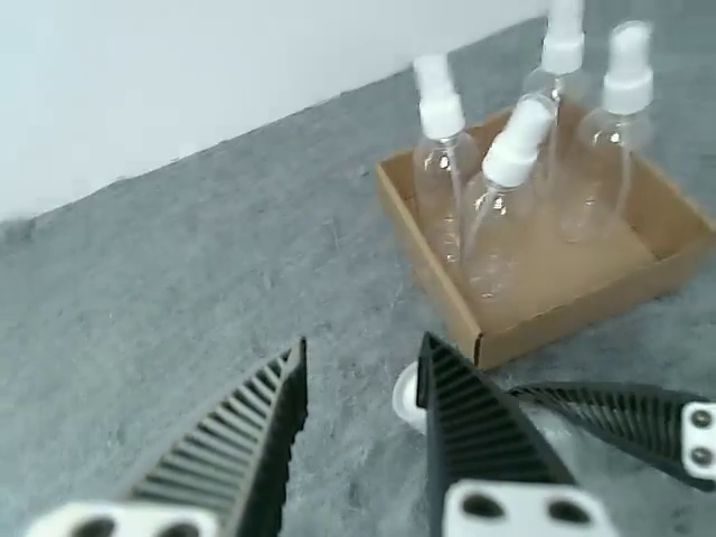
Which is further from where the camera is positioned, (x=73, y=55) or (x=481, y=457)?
(x=73, y=55)

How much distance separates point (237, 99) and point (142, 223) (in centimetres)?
13.8

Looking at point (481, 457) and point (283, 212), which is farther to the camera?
point (283, 212)

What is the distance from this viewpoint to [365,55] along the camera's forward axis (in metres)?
0.451

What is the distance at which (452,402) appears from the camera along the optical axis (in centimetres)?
10.2

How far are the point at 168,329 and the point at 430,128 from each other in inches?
8.54

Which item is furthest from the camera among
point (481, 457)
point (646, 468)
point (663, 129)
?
point (663, 129)

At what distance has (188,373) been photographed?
32.6 centimetres

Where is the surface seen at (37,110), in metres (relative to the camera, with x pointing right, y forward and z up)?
(-0.253, 0.400, 0.130)

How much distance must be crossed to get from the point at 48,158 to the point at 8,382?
0.626 feet

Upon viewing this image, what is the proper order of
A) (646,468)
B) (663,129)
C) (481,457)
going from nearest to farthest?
(481,457) < (646,468) < (663,129)

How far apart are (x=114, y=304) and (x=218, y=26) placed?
0.753ft

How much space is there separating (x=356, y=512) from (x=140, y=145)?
0.351 m

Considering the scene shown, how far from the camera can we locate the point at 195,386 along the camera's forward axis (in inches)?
12.60

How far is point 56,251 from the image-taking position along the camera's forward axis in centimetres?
40.5

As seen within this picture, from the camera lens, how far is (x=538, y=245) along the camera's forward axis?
1.069ft

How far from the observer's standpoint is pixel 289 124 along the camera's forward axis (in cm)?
42.9

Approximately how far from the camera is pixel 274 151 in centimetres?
41.3

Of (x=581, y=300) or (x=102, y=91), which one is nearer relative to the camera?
(x=581, y=300)

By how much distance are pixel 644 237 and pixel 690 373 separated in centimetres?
8.6

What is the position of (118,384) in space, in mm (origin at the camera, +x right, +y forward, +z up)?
(-157, 332, -72)

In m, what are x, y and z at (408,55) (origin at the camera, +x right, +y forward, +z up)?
(0.047, 0.462, 0.199)

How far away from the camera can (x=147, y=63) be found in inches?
15.81
